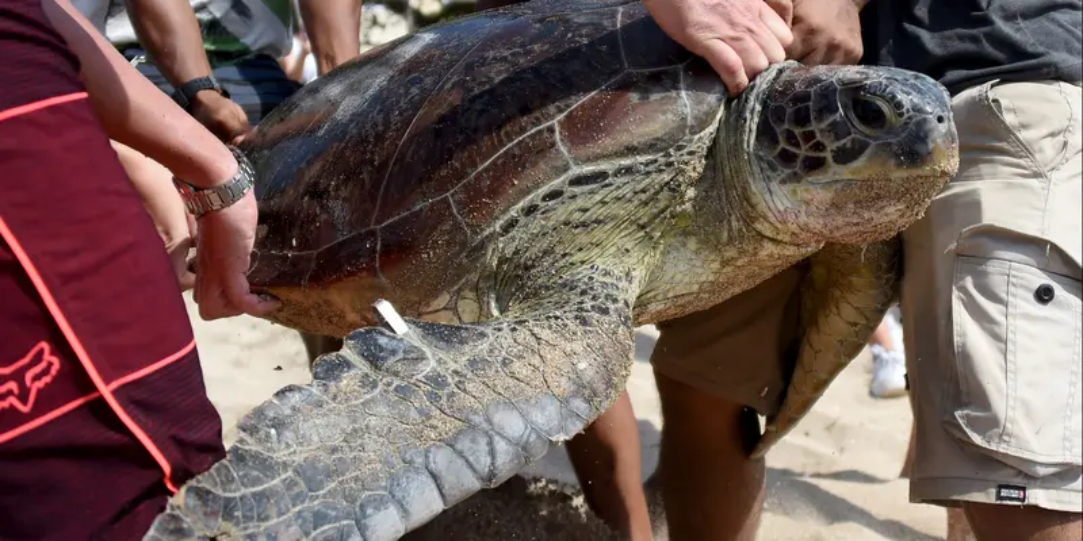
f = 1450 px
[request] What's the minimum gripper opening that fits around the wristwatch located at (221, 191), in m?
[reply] 0.06m.
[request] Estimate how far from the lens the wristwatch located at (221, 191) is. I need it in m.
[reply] 1.21m.
